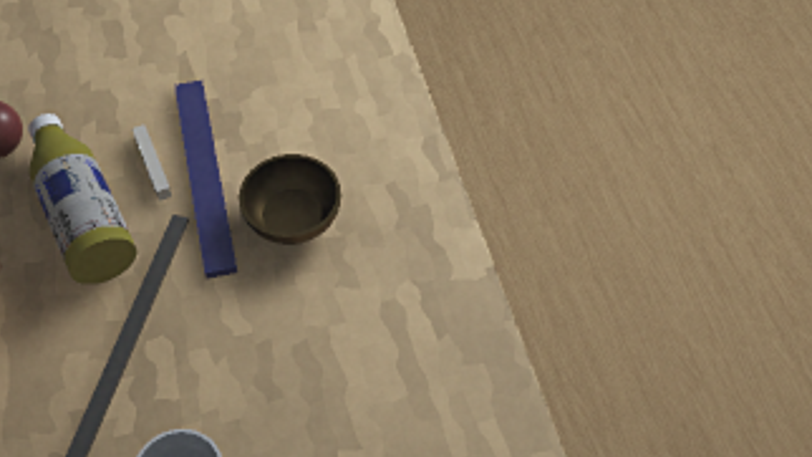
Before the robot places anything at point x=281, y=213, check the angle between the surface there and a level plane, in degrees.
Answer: 0
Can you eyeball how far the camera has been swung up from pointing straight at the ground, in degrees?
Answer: 34
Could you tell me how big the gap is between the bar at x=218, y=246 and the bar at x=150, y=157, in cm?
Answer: 1.9
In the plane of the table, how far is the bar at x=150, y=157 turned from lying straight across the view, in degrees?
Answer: 65
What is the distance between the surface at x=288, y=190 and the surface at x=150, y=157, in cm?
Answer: 13.7
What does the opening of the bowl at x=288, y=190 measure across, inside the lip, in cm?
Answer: 8.4
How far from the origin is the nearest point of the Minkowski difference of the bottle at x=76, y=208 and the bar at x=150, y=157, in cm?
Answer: 4.0
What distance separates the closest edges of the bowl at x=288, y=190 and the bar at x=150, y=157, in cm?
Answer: 7.3
